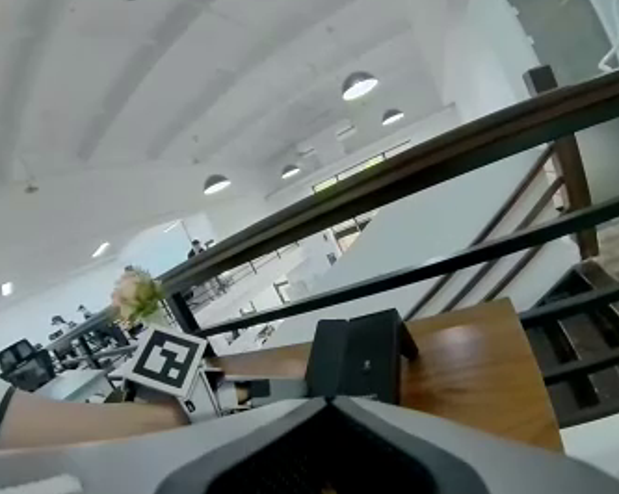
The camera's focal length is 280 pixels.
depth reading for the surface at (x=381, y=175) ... 1.7 ft
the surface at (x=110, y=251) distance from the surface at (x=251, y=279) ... 11.4 ft
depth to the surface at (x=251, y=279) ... 20.9 ft
